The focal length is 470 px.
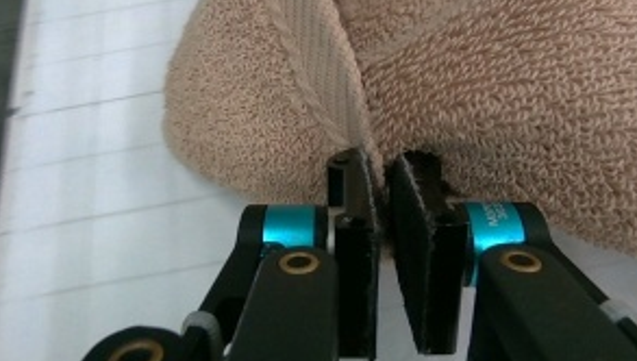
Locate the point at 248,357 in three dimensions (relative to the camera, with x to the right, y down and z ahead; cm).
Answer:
(-0.8, 2.0, 5.5)

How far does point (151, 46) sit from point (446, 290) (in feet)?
0.42

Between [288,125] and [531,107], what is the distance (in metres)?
0.05

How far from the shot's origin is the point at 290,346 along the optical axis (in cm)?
5.6

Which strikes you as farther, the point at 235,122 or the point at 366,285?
the point at 235,122

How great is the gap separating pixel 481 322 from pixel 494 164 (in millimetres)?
35

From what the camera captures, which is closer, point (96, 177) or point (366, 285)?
point (366, 285)

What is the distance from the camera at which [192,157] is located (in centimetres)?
13.2

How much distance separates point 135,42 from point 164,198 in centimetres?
6.1

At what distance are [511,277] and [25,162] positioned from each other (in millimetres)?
139

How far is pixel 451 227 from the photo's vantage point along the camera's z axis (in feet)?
0.26

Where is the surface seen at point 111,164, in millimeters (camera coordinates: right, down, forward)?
(-60, -5, 140)

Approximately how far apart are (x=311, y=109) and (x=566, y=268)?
59mm

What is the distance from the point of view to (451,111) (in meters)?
0.09

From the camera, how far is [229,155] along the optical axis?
113 mm

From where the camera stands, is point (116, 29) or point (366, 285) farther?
point (116, 29)

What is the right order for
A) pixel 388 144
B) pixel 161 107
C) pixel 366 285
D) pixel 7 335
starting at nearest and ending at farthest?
1. pixel 366 285
2. pixel 388 144
3. pixel 7 335
4. pixel 161 107

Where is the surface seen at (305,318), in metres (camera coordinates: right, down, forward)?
(-0.002, 0.018, 0.061)

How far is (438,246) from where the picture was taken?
7.9 cm

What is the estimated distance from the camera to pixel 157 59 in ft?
0.51

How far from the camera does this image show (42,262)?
12.8 centimetres

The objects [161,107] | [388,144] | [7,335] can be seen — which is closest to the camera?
[388,144]

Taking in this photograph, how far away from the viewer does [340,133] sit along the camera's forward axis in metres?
0.10
